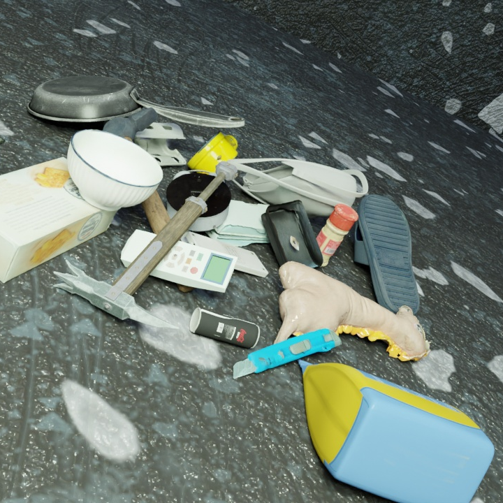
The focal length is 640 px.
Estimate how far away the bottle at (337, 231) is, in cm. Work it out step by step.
Edges: (357, 213), (321, 265)
Actual span across the view ≈ 10.4 cm
Span in the image = sqrt((357 - 321)^2 + (265 - 213)^2) = 63 px
Depth = focal length * actual span / span in the image = 640 * 10.4 / 63 = 105.7 cm
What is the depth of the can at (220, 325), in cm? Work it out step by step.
Edges: (191, 318), (258, 338)
Actual span across the view ≈ 8.5 cm
Span in the image = sqrt((258 - 191)^2 + (338 - 318)^2) = 70 px
Depth = focal length * actual span / span in the image = 640 * 8.5 / 70 = 77.7 cm
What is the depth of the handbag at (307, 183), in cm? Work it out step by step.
Edges: (230, 162), (368, 186)
Actual span across the view ≈ 23.6 cm
Span in the image = sqrt((368 - 230)^2 + (186 - 162)^2) = 140 px
Depth = focal length * actual span / span in the image = 640 * 23.6 / 140 = 107.9 cm
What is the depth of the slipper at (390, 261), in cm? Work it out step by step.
Edges: (375, 194), (391, 311)
Actual span across the view ≈ 20.5 cm
Span in the image = sqrt((391 - 375)^2 + (311 - 194)^2) = 118 px
Depth = focal length * actual span / span in the image = 640 * 20.5 / 118 = 111.2 cm
